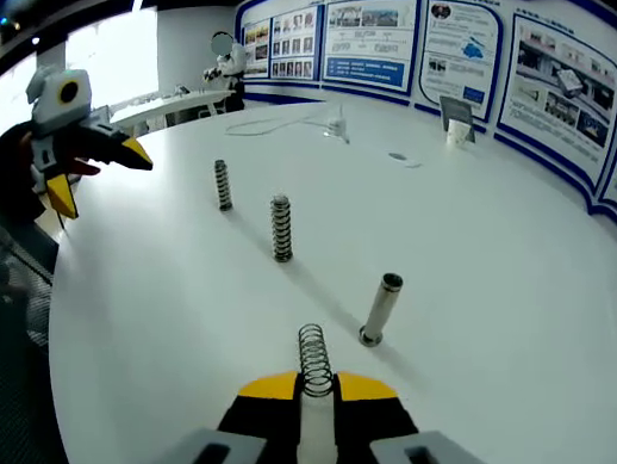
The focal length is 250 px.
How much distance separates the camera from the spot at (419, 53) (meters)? approx. 1.626 m
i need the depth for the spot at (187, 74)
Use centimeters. approx. 346.1 cm
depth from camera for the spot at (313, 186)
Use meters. approx. 0.333 m
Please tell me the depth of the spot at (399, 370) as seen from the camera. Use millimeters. approx. 135 mm
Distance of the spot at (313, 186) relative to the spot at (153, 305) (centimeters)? approx. 24.2 cm
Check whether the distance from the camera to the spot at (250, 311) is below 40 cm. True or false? true
